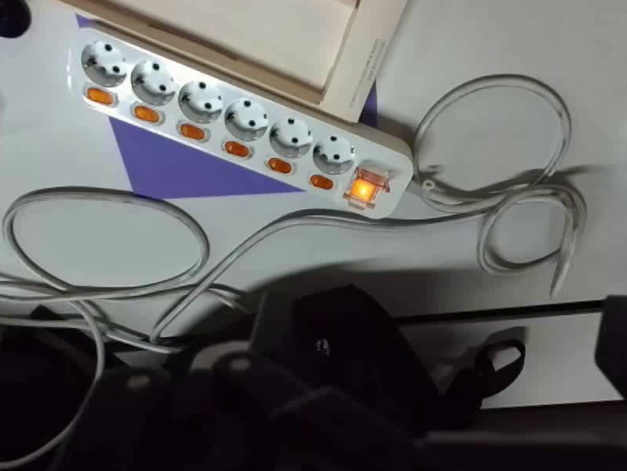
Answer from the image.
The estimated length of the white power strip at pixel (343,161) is 0.315 metres.
